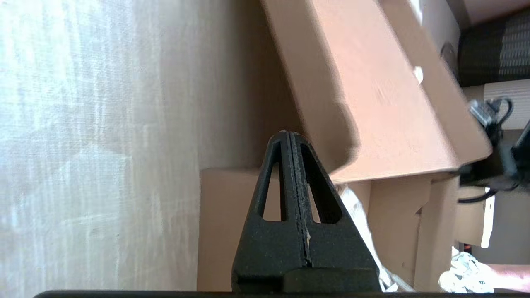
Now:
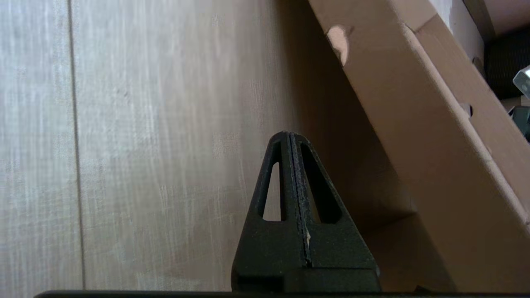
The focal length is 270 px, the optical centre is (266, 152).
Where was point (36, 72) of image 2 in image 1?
out of view
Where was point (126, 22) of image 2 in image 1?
out of view
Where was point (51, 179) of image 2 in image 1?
out of view
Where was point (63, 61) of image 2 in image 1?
out of view
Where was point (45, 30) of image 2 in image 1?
out of view
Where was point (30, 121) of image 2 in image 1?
out of view
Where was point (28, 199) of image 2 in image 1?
out of view
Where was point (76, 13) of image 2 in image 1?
out of view
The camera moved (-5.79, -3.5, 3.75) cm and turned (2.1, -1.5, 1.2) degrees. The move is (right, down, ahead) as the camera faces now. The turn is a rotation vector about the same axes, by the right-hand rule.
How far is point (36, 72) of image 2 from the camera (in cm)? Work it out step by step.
Same point in image 1: out of view, so can't triangulate
Depth: about 11.9 cm
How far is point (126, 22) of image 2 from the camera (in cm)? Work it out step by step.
Same point in image 1: out of view, so can't triangulate
Depth: about 14.7 cm
